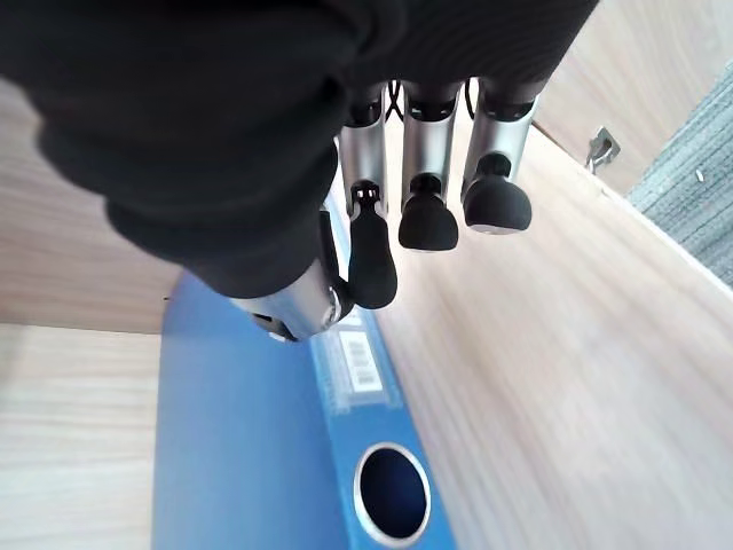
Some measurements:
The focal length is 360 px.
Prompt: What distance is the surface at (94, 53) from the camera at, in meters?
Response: 0.042m

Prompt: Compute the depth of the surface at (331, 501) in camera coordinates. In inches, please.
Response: 5.1in

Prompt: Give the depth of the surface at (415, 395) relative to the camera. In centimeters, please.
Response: 17.5cm

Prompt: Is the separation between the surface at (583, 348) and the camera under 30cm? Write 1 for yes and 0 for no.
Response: 1

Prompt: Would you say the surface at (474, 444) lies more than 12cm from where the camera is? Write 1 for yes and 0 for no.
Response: 1

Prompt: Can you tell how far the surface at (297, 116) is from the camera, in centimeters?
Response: 5.6cm

